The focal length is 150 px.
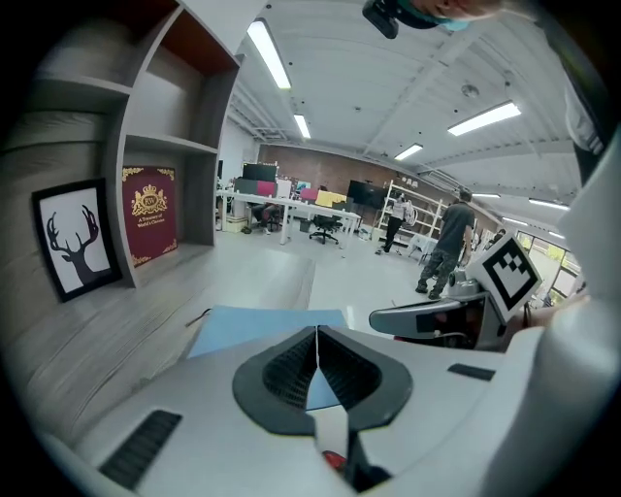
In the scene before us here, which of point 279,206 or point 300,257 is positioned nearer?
point 300,257

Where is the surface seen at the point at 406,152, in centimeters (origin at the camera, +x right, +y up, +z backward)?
(225.5, 242.4, -280.6)

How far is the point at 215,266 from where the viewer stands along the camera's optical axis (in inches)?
12.27

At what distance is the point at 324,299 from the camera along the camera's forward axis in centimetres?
144.1

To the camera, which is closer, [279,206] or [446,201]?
[279,206]

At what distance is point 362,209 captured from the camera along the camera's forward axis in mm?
4685

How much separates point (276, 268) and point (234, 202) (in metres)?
2.754

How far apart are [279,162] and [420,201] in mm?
4983

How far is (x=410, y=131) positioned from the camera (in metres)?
2.271

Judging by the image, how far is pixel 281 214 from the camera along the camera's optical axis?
3336 millimetres

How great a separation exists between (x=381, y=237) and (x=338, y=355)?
4.968m

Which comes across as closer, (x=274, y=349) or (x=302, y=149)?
(x=274, y=349)

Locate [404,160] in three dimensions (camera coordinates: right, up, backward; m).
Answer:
(2.897, 2.932, -3.785)

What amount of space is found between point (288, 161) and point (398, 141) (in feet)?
10.795

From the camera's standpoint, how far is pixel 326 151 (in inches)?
163.19

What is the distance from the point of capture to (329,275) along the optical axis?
1912mm

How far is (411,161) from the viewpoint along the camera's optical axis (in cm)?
366.3

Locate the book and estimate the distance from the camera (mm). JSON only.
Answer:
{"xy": [257, 325], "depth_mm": 193}
